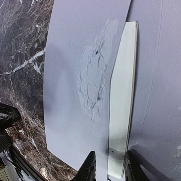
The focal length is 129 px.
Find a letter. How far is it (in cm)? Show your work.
Pixel: (121, 101)
Edges: (109, 99), (133, 100)
Apparent span = sqrt((133 - 109)^2 + (100 - 99)^2) = 24 px
True span ≈ 1.8 cm
Distance = focal length * true span / apparent span = 129 * 1.8 / 24 = 9.7 cm
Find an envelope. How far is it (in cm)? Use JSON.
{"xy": [68, 56], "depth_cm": 11.1}
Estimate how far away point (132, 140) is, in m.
0.091
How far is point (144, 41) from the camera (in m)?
0.078
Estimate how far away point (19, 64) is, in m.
0.165
